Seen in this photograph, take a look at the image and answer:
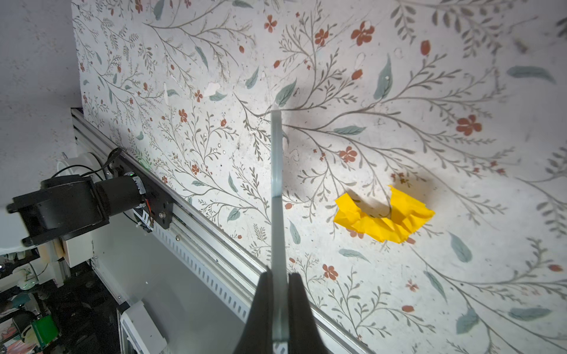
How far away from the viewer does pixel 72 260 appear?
2.131ft

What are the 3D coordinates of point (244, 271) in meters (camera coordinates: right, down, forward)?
(-0.059, 0.145, 0.311)

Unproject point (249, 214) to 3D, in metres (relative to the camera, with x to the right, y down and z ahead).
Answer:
(-0.044, 0.055, 0.277)

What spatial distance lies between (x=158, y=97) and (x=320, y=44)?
270mm

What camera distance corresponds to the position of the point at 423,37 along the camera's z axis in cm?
14.7

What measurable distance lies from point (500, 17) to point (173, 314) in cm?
67.8

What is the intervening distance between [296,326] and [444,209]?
0.166 metres

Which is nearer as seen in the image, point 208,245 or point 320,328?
point 320,328

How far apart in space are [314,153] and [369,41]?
102 millimetres

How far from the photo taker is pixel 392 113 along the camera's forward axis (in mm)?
168

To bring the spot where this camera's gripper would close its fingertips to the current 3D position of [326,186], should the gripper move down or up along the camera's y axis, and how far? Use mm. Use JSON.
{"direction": "up", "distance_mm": 37}

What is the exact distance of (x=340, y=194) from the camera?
0.206 meters

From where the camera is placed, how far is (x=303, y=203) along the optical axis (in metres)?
0.231

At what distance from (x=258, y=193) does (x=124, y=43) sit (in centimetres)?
33.3

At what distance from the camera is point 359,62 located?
171mm

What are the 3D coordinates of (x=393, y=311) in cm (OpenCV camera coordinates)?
(11.7, 13.5, 20.6)

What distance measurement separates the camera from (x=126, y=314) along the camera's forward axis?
52.1 centimetres

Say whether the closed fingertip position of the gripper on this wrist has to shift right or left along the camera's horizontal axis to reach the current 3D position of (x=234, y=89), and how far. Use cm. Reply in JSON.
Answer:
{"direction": "left", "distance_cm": 5.7}

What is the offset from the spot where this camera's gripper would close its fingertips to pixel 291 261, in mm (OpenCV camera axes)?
(14, 58, 164)

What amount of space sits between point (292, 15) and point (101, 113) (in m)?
0.466

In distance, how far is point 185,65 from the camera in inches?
10.76

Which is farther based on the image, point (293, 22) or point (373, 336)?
point (373, 336)

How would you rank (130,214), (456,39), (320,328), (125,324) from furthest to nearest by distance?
(125,324) > (130,214) > (320,328) > (456,39)

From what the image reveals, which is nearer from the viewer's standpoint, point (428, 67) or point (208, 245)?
point (428, 67)

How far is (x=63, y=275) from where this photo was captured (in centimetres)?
95.4

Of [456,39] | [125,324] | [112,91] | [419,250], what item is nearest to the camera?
[456,39]

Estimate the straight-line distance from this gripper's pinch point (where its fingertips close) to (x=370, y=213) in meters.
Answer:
0.135
